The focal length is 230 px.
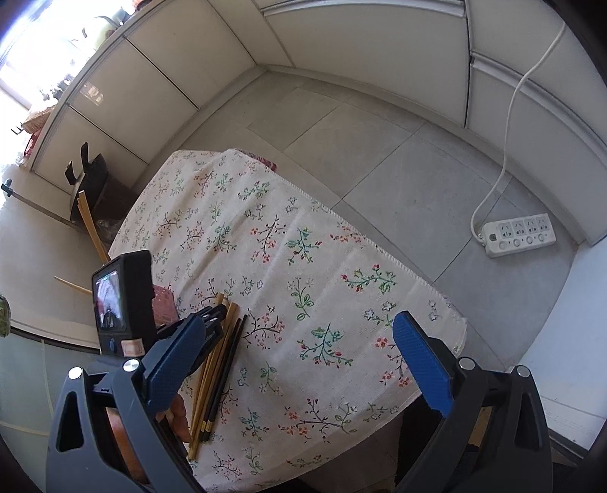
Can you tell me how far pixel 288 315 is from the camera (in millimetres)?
243

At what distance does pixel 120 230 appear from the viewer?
19.59 inches

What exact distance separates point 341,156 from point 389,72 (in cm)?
28.9

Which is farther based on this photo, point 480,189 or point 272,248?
point 480,189

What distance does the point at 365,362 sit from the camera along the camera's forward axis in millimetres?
193

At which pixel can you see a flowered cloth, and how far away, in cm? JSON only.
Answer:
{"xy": [311, 288], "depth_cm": 24.1}

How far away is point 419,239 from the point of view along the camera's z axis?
1.514 ft

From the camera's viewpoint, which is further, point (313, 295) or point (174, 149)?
point (174, 149)

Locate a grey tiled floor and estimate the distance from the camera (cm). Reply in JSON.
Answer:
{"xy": [379, 144], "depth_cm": 58.0}

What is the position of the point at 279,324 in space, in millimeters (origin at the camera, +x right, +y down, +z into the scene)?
(-22, 80, 244)

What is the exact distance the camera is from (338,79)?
69.0 centimetres

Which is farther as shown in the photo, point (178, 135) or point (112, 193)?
point (178, 135)

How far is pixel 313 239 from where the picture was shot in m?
0.26

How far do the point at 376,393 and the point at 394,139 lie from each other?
621 millimetres

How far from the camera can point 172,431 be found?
0.13 metres

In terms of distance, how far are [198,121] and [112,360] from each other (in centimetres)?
130.2

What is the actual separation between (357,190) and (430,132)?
292 mm

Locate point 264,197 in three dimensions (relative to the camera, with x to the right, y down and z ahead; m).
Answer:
(-0.048, -0.072, 0.308)

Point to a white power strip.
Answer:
(518,235)

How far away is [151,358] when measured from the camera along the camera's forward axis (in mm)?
71
